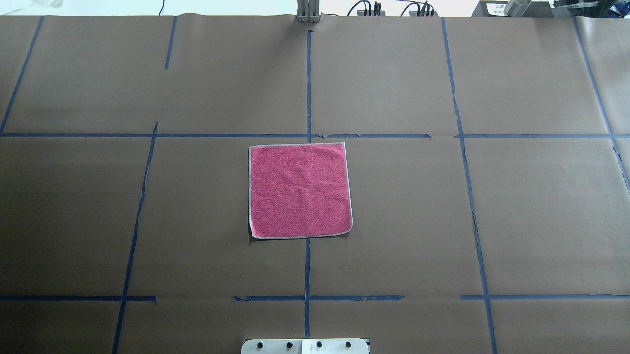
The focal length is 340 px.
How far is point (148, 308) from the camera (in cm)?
74.2
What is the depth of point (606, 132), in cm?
90.4
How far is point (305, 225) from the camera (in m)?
0.81
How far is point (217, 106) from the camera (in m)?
0.93
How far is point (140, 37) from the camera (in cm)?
101.1
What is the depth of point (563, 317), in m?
0.75
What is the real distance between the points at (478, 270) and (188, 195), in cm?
70.0
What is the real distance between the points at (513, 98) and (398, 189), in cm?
42.7
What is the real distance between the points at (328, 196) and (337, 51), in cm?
43.8
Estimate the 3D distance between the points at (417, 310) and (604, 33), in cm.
100.0
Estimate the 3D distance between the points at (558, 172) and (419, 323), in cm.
52.1
